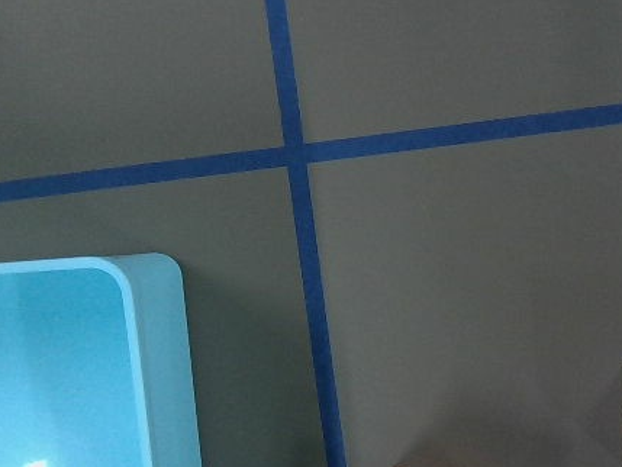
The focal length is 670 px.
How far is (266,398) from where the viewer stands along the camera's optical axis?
350 millimetres

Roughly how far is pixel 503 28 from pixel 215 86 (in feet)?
0.479

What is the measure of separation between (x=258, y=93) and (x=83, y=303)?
0.449ft

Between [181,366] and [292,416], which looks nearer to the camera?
[181,366]

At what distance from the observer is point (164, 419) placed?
27.8cm

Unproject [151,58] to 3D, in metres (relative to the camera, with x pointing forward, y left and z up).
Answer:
(0.343, 0.078, 0.086)

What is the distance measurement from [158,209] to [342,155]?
0.097m

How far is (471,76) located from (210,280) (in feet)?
0.548

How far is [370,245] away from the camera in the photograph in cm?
34.2

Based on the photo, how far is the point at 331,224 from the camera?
34.2 centimetres

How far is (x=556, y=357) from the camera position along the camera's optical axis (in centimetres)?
33.9

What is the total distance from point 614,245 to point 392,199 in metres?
0.116

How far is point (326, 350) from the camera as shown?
34.6 centimetres

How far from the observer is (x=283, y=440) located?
1.152 ft

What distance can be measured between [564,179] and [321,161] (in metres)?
0.124

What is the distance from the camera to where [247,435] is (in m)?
0.352

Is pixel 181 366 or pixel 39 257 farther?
pixel 39 257

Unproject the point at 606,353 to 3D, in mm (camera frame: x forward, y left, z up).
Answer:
(338, -154, -62)

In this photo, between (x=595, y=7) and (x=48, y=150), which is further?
(x=48, y=150)

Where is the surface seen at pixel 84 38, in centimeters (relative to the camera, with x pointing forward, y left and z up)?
(34.5, 11.1, 9.6)

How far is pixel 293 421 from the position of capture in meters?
0.350
